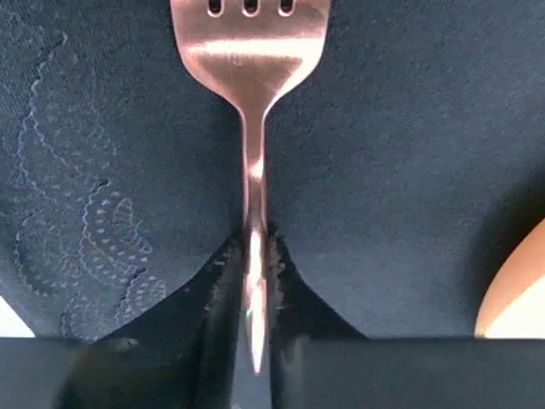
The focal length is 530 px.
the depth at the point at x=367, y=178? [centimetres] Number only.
13.4
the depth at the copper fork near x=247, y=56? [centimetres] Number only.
9.4
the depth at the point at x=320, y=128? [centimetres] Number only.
11.7
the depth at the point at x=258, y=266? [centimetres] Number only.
13.8
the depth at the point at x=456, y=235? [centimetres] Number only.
15.9
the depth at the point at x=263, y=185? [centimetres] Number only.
12.3
